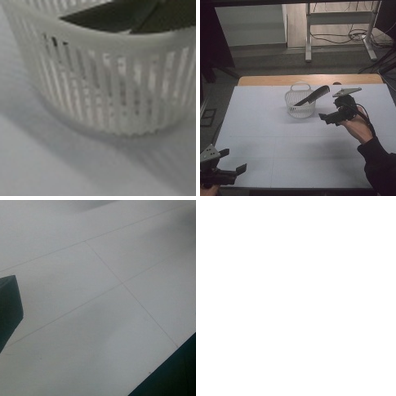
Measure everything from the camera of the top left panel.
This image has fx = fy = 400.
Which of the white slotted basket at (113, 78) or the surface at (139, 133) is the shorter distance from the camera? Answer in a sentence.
That would be the white slotted basket at (113, 78).
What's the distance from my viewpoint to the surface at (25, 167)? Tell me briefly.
Around 24.7cm.
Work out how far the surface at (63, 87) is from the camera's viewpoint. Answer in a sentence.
It's about 22.8cm away.
